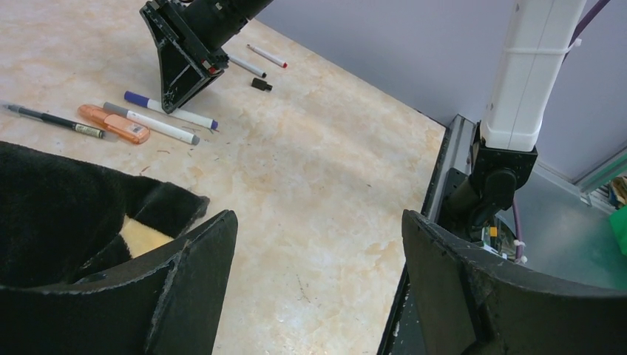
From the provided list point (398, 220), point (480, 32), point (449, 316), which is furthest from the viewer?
point (480, 32)

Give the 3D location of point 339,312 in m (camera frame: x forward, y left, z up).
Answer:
(0.330, -0.021, -0.140)

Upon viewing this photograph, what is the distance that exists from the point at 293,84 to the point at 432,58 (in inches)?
12.19

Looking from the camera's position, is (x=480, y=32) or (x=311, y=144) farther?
(x=480, y=32)

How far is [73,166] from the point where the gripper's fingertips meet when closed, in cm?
17.8

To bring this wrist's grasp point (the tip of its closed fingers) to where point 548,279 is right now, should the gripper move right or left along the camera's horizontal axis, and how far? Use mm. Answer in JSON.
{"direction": "right", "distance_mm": 54}

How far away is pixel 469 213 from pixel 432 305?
1.251 ft

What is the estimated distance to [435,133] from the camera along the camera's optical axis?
63.5 cm

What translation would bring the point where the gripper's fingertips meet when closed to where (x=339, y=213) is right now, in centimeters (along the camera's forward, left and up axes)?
(26.8, -2.7, -2.7)

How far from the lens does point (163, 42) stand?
37.4 centimetres

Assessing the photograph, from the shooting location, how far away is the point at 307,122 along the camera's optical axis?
0.521 m

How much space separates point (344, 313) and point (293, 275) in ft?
0.215

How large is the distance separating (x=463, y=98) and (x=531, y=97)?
380mm

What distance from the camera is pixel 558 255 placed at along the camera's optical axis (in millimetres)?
504

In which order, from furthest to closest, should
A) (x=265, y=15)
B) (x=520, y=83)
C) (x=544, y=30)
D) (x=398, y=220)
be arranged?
(x=265, y=15) > (x=398, y=220) > (x=520, y=83) > (x=544, y=30)

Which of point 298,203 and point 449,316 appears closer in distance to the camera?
point 449,316

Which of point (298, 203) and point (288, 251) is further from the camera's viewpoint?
point (298, 203)

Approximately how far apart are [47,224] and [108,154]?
203 mm

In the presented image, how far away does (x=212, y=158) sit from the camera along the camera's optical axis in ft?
1.338

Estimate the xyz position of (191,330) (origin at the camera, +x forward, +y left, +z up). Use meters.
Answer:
(0.097, 0.039, -0.047)

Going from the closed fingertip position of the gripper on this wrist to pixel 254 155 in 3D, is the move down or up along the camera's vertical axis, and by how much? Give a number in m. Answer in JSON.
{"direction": "up", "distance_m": 0.049}

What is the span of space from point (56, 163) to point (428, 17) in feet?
2.147

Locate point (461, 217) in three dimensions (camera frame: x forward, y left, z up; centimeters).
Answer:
(45.9, -20.6, -5.7)

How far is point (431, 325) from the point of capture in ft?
0.359

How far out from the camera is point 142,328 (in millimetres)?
70

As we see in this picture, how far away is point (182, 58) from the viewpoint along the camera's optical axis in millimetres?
382

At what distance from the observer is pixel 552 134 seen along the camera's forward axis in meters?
0.651
